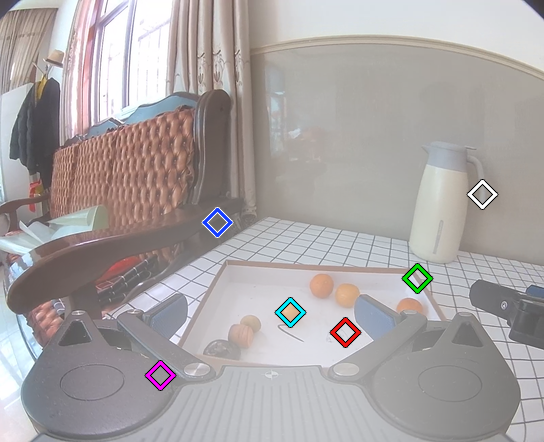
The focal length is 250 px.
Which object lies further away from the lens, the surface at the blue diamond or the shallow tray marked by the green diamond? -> the surface at the blue diamond
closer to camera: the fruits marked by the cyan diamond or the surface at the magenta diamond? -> the surface at the magenta diamond
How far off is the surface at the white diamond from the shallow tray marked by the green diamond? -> 28.1 centimeters
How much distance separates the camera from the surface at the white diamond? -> 41.8 centimeters
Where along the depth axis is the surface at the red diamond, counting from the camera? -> 32.6 centimeters
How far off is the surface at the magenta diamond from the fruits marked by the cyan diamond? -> 30.0 centimeters
